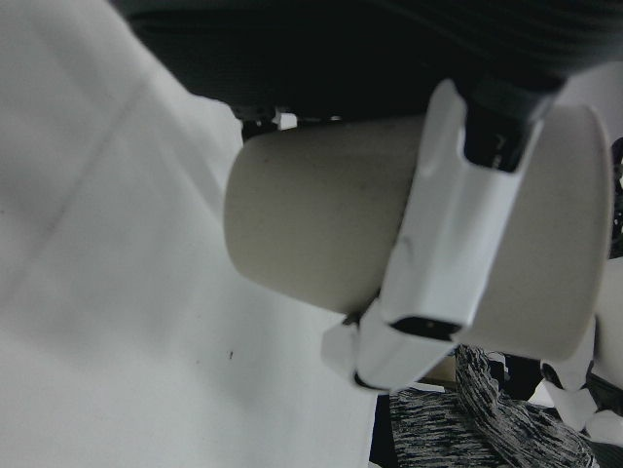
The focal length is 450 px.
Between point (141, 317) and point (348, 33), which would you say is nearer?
point (348, 33)

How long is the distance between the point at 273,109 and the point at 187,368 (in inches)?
7.43

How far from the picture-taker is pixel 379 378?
0.463ft

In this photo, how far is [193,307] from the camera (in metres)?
0.289

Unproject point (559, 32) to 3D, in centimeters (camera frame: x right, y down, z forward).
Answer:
(4.9, -4.0, 8.9)

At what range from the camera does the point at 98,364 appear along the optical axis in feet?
0.730

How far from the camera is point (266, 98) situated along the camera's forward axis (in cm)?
14.5

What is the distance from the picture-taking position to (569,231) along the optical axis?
0.131 meters

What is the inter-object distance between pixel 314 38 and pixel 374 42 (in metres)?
0.016

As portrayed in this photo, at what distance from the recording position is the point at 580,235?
13.1 cm

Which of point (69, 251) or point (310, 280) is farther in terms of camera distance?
point (69, 251)

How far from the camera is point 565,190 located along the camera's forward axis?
0.436 feet

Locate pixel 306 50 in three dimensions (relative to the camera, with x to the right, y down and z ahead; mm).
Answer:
(-2, -49, 122)

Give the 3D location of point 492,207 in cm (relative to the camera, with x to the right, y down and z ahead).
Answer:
(4.2, -0.6, 10.6)

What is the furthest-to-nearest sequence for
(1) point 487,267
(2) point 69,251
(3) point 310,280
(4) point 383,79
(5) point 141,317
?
(5) point 141,317
(2) point 69,251
(3) point 310,280
(4) point 383,79
(1) point 487,267

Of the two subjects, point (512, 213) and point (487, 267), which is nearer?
point (487, 267)

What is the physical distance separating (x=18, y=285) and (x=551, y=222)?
20.4 cm

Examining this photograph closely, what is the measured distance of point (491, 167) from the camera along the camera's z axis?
0.103 m

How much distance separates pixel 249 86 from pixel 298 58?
0.021m

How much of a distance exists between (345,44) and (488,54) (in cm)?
3.9

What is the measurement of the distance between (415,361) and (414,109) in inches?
3.09

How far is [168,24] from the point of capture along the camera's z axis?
121mm

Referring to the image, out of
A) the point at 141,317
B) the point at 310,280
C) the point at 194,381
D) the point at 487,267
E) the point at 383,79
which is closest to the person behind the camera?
the point at 487,267
